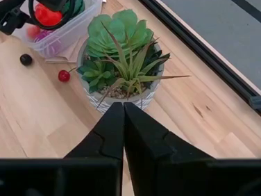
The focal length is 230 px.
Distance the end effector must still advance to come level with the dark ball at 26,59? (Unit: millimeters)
Only counting the approach direction, the dark ball at 26,59 is forward of the fingertip plane by 353 millimeters.
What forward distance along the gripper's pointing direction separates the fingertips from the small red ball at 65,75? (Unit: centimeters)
The forward offset of the small red ball at 65,75 from the gripper's fingertips along the approach axis is 32.3 centimeters.
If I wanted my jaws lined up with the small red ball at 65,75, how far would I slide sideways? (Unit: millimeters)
To line the gripper up with the small red ball at 65,75, it needs to move 88 millimeters left.
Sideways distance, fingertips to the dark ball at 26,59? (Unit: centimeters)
To line the gripper up with the dark ball at 26,59, it needs to move 17.4 centimeters left.
